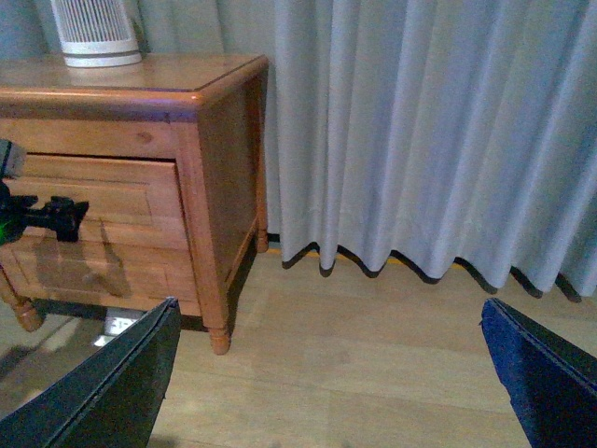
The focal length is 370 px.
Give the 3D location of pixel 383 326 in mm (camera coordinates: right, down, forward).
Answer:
(186, 214, 812)

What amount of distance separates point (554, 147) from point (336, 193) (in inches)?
17.93

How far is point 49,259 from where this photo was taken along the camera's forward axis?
2.132ft

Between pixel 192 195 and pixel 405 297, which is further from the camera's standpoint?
pixel 405 297

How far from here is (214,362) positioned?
727 millimetres

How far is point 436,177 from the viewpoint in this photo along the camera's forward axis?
82.3cm

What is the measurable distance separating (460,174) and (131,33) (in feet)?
2.255

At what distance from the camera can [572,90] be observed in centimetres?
65.9

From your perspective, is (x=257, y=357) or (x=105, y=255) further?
(x=257, y=357)

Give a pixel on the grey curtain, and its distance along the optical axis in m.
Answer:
(419, 139), 0.783 m

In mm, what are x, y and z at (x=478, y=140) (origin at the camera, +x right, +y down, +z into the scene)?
(354, -173, 726)

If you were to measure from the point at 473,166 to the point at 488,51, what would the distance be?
218 mm

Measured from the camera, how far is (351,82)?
0.741 m

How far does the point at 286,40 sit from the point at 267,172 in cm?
31.8

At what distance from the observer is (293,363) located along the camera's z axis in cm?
72.8

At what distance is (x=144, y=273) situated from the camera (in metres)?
0.643

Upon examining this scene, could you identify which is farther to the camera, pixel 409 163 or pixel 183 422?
pixel 409 163

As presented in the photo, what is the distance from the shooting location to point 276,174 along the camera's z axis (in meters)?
0.926

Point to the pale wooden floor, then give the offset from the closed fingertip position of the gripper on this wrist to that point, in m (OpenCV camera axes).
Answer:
[372,355], offset (0.141, 0.233, 0.646)
